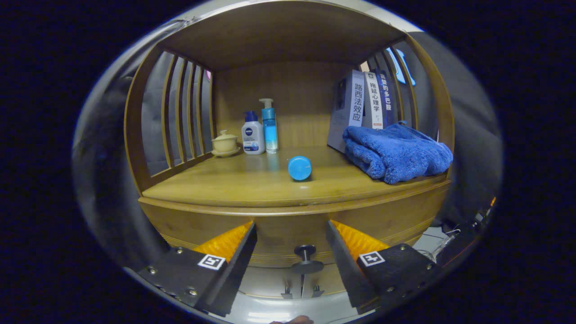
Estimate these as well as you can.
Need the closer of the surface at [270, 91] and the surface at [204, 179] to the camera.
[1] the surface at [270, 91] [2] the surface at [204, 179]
[2]
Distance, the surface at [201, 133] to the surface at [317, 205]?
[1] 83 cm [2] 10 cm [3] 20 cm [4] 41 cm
[4]
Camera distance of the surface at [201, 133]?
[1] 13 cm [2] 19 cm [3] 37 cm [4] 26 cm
[3]
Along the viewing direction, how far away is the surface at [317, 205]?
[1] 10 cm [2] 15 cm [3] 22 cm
[2]
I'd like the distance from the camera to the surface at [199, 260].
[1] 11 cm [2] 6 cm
[2]
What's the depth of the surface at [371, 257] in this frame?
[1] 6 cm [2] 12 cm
[1]
